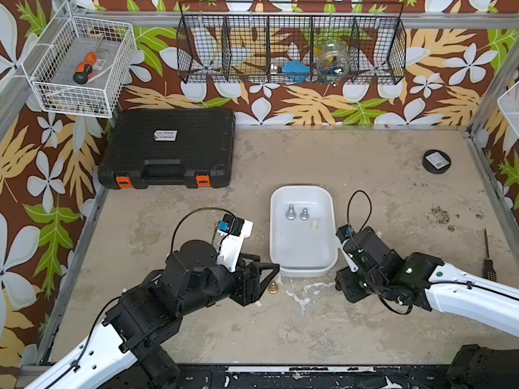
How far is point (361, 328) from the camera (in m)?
0.84
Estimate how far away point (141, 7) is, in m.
0.94
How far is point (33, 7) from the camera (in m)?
0.83
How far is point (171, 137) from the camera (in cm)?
110.9
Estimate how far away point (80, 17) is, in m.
0.92
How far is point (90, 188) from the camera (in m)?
1.08
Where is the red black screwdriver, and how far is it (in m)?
(83, 70), 0.810 m
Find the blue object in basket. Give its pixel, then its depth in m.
(297, 71), 0.957 m
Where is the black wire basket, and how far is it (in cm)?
(270, 41), 98.7 cm
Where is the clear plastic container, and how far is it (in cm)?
(333, 60), 99.9 cm
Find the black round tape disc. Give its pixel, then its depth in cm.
(435, 161), 112.6 cm
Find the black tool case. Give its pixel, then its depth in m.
(141, 148), 1.107 m
